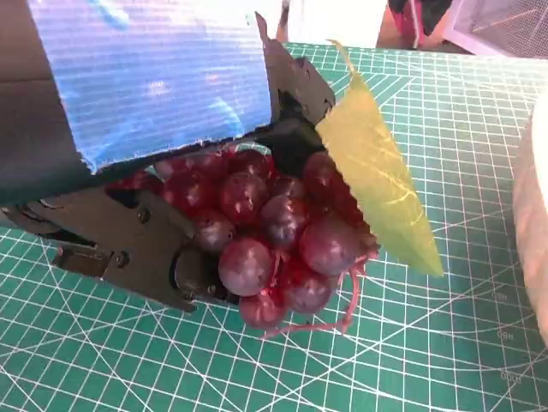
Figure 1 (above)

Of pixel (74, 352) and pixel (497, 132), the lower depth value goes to pixel (74, 352).
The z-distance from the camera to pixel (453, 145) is twenty-four centimetres.
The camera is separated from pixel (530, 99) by twenty-seven centimetres.
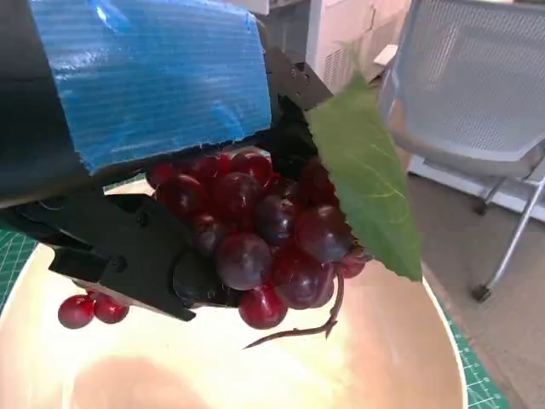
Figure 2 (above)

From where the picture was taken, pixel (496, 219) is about one hundred fifty-two centimetres away.
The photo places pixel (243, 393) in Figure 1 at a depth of fifteen centimetres.
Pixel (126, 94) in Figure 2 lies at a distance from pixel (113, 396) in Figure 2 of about twenty-one centimetres.
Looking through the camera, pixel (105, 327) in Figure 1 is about seventeen centimetres away.
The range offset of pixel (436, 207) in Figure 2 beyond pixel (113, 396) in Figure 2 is one hundred thirty-eight centimetres.
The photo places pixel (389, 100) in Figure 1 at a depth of twenty-eight centimetres.
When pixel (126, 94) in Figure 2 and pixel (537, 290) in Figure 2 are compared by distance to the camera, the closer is pixel (126, 94) in Figure 2.
